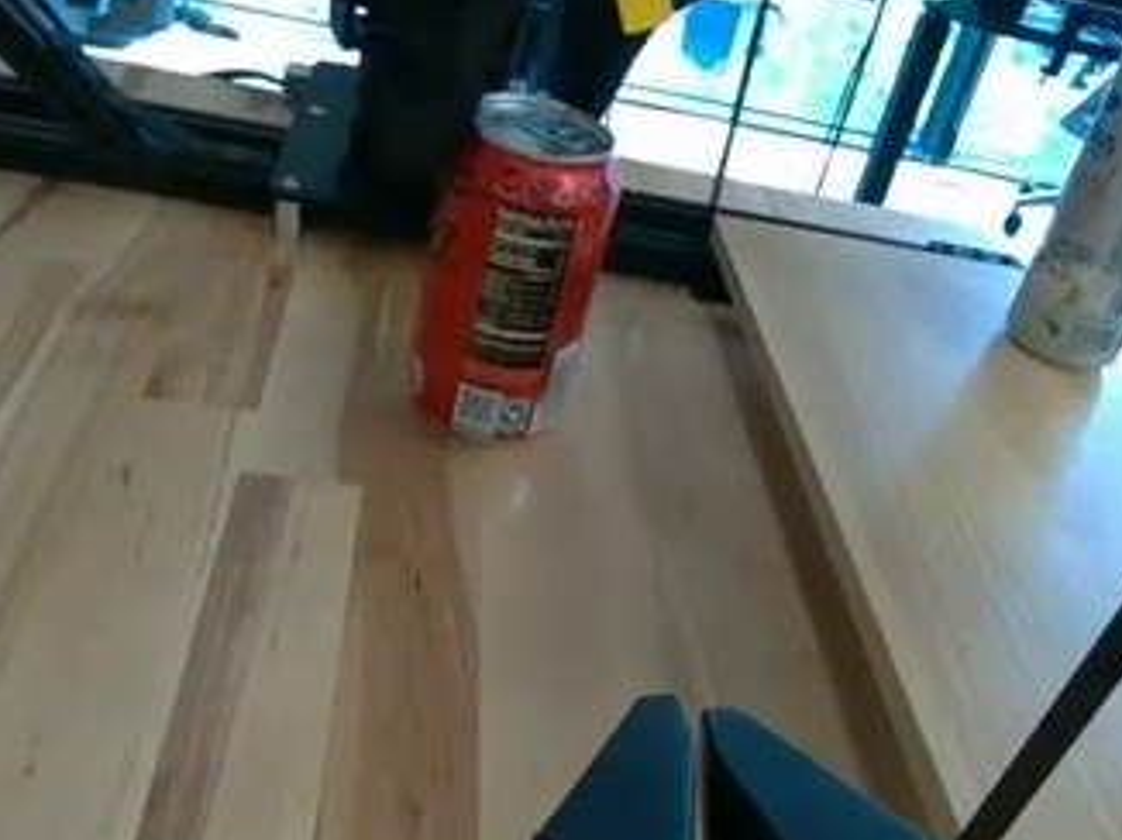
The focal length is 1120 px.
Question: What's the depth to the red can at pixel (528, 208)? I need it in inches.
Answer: 15.2 in.

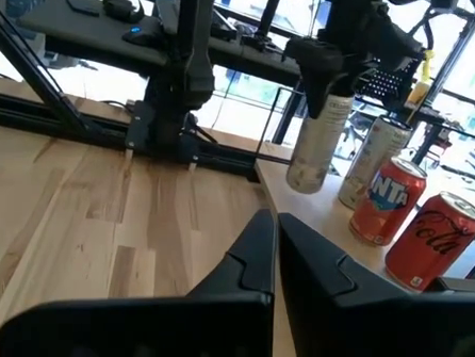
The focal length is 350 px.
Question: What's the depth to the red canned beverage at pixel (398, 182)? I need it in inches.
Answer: 17.9 in.

